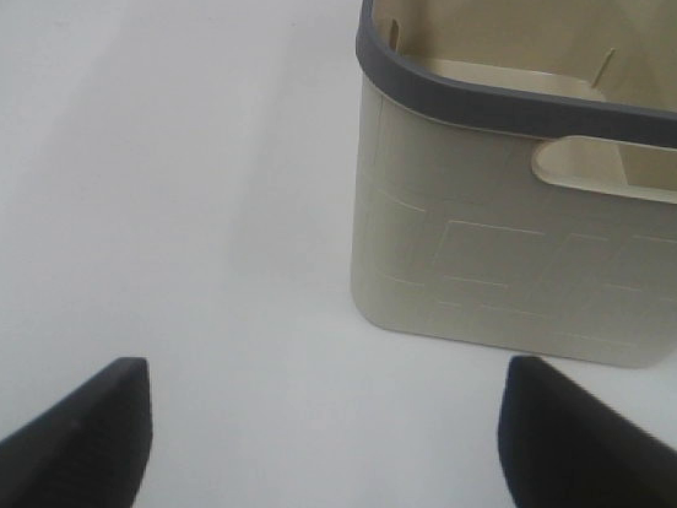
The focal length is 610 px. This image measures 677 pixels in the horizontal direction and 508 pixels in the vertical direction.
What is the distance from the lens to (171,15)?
0.602 metres

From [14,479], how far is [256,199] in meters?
0.404

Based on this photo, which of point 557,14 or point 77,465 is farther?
point 557,14

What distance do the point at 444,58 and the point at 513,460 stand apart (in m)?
0.531

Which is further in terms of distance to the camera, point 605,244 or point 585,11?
point 585,11

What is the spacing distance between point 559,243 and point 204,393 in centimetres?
22.3

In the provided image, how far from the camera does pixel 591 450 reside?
0.088m

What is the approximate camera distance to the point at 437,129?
0.255 metres

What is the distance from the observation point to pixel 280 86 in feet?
1.818

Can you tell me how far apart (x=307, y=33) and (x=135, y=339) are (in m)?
0.361

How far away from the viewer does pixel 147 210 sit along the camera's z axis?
456 millimetres

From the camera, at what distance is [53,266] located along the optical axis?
0.418 m

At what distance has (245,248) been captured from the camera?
1.454 ft

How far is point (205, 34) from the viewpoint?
0.590m

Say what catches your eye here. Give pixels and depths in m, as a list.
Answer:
- beige basket (510, 263): 0.325 m

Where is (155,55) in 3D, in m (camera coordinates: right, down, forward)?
(-0.170, -0.183, 0.564)

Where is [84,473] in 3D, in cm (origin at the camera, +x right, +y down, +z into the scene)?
(-3.7, 3.2, 8.9)
